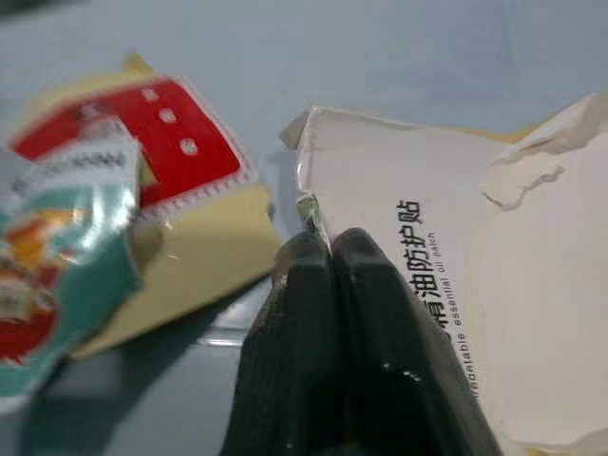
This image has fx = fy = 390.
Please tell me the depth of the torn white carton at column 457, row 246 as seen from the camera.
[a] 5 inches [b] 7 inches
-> a
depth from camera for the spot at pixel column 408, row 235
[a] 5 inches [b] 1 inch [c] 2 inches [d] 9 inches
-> a
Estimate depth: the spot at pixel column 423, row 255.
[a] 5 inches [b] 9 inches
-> a
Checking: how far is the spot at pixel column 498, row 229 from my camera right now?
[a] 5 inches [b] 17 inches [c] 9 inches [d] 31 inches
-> a
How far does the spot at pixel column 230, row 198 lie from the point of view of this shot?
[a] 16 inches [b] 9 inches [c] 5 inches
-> c
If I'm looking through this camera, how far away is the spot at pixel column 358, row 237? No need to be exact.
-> 4 inches
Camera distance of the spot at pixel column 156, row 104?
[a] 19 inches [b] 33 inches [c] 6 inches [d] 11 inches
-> c
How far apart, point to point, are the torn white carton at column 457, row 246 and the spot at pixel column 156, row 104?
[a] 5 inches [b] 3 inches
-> a
